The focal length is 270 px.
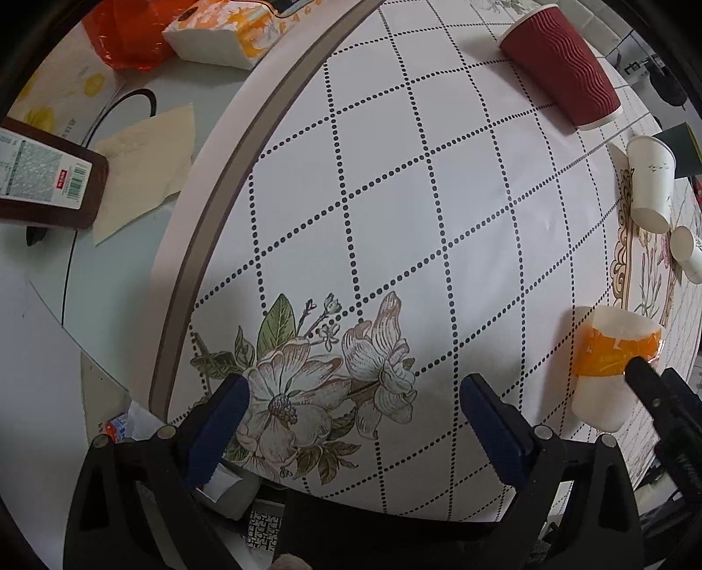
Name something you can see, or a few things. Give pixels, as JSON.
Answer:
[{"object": "small white cup", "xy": [689, 254]}, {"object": "orange-banded cup", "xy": [614, 350]}]

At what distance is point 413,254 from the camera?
0.526ft

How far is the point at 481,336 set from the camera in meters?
0.161

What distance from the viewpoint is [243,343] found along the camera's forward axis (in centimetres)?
16.6

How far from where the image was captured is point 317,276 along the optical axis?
163mm

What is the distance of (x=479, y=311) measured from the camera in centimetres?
16.0

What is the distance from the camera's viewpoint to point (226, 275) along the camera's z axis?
0.538 ft

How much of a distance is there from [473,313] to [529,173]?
4.52 inches

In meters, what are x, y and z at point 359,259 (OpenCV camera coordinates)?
(0.004, -0.020, 0.162)

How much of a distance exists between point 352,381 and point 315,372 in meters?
0.024

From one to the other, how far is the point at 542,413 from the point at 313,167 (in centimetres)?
25.6

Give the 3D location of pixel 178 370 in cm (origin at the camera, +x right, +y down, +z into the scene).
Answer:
(-13.3, 5.9, 16.8)

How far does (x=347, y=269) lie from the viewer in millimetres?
162

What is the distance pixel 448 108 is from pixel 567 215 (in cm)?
12.2

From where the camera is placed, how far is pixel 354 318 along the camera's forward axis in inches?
6.45
